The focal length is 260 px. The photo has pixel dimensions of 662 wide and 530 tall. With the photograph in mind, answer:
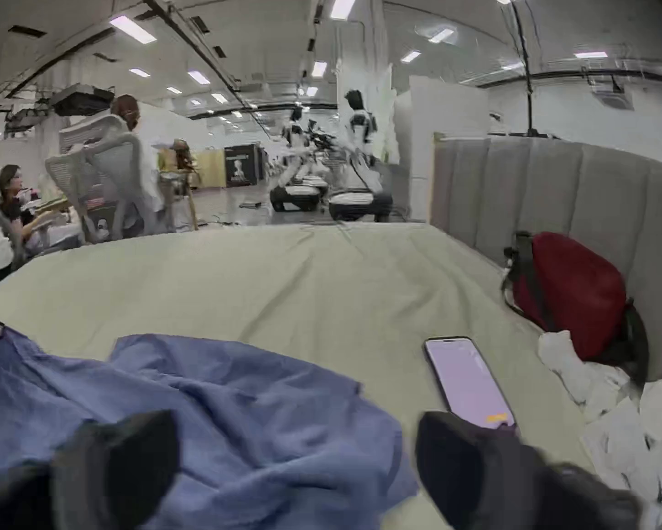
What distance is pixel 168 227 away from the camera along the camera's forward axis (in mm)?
1276

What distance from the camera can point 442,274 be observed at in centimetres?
56.0

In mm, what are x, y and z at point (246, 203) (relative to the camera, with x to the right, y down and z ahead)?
(-1405, -1055, 4159)

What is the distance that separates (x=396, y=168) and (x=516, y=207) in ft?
9.711

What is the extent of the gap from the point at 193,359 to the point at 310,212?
3.394 m

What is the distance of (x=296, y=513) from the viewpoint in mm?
132

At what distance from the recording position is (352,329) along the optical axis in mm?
373

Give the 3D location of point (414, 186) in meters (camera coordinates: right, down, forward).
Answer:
(0.956, -0.906, 2.823)

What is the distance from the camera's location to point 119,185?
0.820 m

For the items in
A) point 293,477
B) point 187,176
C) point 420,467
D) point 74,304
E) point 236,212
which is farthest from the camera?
point 236,212

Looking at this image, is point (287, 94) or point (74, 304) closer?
point (74, 304)

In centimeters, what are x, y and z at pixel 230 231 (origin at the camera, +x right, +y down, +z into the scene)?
(-36.0, -12.8, 89.1)

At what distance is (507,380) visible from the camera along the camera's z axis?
267 millimetres

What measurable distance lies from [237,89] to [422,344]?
7.879m

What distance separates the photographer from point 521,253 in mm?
415

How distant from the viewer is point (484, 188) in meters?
0.659

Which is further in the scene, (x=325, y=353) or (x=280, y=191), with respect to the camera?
(x=280, y=191)

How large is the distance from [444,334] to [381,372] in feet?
0.429

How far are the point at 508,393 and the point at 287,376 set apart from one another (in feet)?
0.902

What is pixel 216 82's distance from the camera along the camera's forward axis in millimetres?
5575

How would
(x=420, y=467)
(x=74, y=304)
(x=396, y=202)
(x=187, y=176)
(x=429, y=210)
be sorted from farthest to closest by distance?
(x=396, y=202) → (x=187, y=176) → (x=429, y=210) → (x=74, y=304) → (x=420, y=467)

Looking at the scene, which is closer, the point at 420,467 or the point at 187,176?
the point at 420,467

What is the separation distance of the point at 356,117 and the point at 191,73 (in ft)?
18.381
